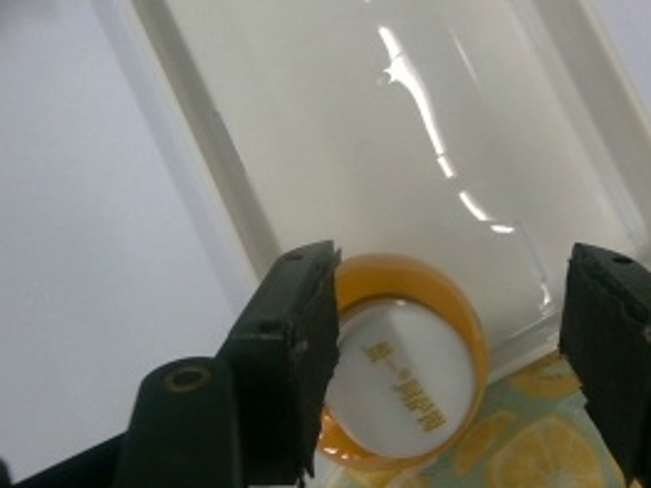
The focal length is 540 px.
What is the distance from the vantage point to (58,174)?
282 mm

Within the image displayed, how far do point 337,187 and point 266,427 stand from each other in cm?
21.0

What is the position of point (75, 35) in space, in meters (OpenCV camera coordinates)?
(-0.123, -0.104, 0.291)

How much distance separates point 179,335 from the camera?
271mm

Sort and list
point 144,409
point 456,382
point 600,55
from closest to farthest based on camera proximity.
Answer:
point 144,409 < point 456,382 < point 600,55

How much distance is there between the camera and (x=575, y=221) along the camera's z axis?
0.901 ft

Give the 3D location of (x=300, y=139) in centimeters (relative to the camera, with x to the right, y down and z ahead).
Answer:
(-1.2, -5.3, 28.2)

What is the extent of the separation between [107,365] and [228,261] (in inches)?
2.94

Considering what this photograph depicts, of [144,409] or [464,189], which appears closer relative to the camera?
[144,409]

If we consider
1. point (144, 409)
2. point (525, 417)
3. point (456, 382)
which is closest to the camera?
point (144, 409)

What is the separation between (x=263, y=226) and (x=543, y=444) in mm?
164

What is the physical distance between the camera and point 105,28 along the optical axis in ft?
0.955

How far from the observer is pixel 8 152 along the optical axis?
283mm

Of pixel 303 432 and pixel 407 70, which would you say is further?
pixel 407 70

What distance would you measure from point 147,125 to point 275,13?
0.288 feet

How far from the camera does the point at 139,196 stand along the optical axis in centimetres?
28.0

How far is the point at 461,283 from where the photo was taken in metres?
0.272

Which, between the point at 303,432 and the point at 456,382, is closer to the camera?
the point at 303,432

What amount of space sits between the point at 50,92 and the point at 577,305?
0.907 ft

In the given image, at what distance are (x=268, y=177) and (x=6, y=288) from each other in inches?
5.26

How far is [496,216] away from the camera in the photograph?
0.904ft

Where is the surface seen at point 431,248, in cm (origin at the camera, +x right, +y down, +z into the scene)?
(5.5, 0.3, 27.4)

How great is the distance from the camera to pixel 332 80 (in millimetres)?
286
